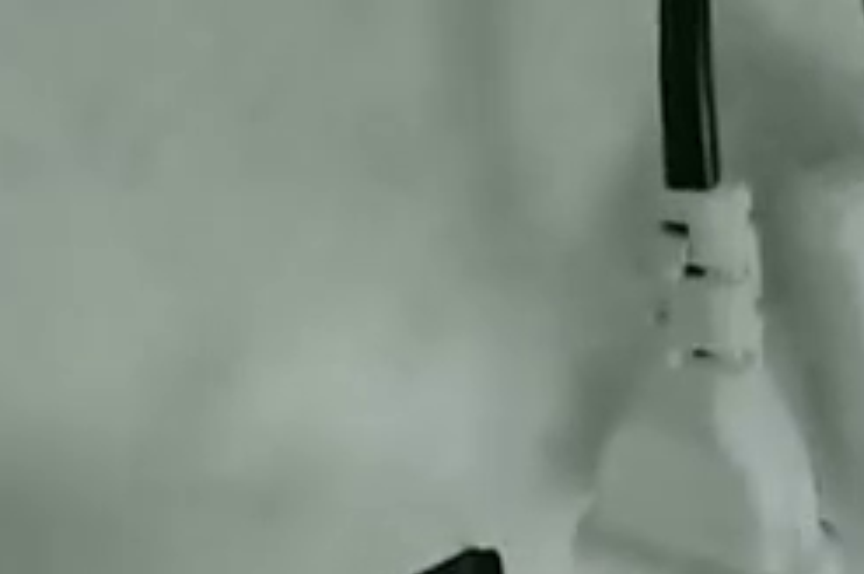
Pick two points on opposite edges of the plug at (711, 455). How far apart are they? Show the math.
True span: about 2.2 cm
Opposite edges: (595, 482), (803, 434)
Span in the image = sqrt((803 - 595)^2 + (482 - 434)^2) = 213 px
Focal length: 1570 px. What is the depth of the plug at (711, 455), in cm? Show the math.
Depth = focal length * true span / span in the image = 1570 * 2.2 / 213 = 16.2 cm
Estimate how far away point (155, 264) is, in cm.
15.9
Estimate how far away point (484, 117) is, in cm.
15.8
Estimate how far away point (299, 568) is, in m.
0.163
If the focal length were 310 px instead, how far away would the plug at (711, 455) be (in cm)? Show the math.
Depth = focal length * true span / span in the image = 310 * 2.2 / 213 = 3.2 cm
